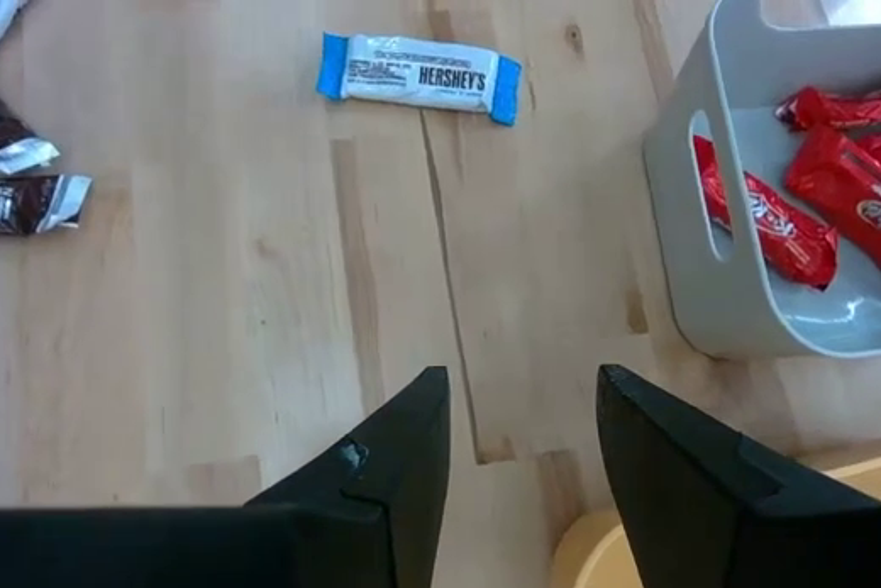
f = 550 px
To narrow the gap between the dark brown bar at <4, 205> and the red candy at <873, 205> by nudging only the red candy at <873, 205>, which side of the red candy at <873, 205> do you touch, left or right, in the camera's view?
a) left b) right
b)
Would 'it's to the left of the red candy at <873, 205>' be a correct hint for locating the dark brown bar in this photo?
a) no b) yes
b)
